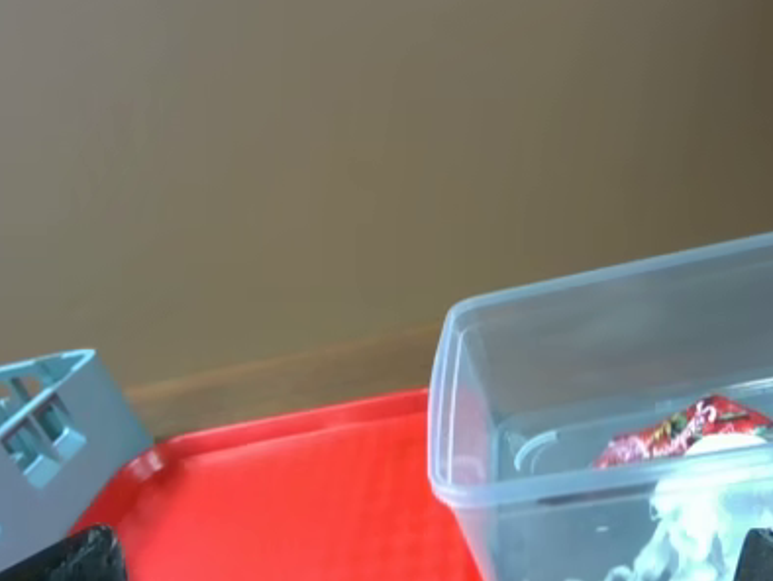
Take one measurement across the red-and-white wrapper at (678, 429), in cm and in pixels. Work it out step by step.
Real size ≈ 8.6 cm
Opposite edges: (605, 448), (753, 410)
Size in the image = √((753 − 605)² + (448 − 410)²) = 153 px
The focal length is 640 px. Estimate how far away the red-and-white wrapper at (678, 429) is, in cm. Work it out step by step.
Distance = focal length × real size / size in the image = 640 × 8.6 / 153 = 36.0 cm
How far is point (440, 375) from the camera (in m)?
0.320
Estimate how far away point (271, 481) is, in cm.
45.5
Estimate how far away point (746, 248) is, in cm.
36.3
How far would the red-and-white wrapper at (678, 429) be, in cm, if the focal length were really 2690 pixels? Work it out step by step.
Distance = focal length × real size / size in the image = 2690 × 8.6 / 153 = 151.2 cm
